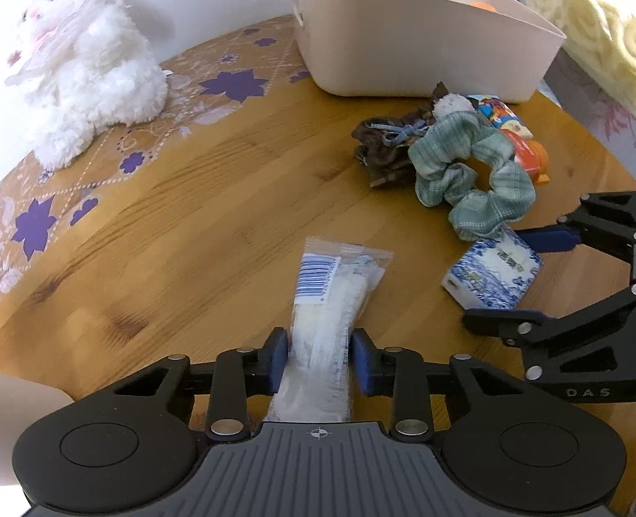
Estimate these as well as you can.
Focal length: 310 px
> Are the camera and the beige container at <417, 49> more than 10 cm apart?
yes
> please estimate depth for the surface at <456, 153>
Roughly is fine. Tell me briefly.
I'd say 18 cm.
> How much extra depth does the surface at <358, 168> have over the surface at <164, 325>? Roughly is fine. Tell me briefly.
by 6 cm
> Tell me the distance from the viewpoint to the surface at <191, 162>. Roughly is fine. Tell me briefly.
It's about 24 cm away.
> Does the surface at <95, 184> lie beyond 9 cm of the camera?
yes
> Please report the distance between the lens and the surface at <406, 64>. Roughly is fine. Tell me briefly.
Approximately 23 cm.
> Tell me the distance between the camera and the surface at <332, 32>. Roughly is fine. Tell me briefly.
Somewhere near 21 cm.
